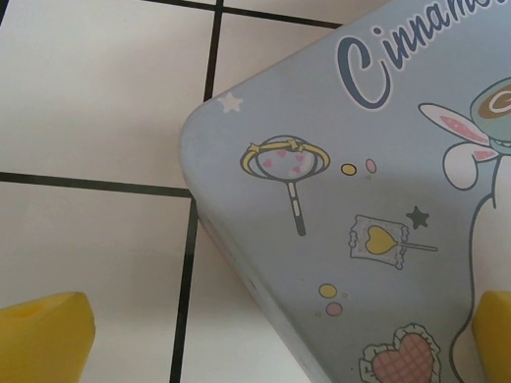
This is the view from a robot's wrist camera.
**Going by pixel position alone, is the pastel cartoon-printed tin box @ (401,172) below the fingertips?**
no

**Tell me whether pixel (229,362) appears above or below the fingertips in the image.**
below

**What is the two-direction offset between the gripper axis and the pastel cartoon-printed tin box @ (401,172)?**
right: 3.0 cm, then up: 2.7 cm

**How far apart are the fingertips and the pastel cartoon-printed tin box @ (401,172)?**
4.6 cm

